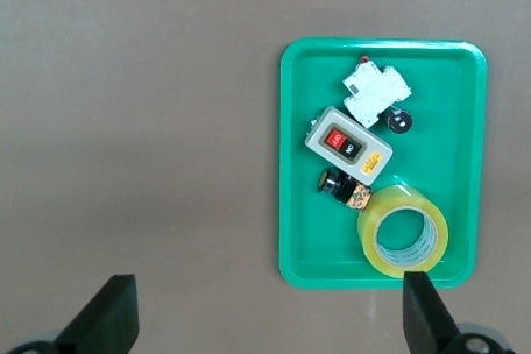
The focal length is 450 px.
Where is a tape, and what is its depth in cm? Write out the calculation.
Location: (391, 199)
Opposite edges: (361, 242), (443, 218)
Apparent size = √((443 - 361)² + (242 - 218)²) = 85 px
Actual size ≈ 11.1 cm
Distance from the camera = focal length × actual size / apparent size = 450 × 11.1 / 85 = 58.8 cm
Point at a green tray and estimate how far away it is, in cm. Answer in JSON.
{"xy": [438, 157], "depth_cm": 61.2}
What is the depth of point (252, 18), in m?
0.59
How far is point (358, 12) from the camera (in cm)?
58.7
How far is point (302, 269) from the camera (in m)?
0.61
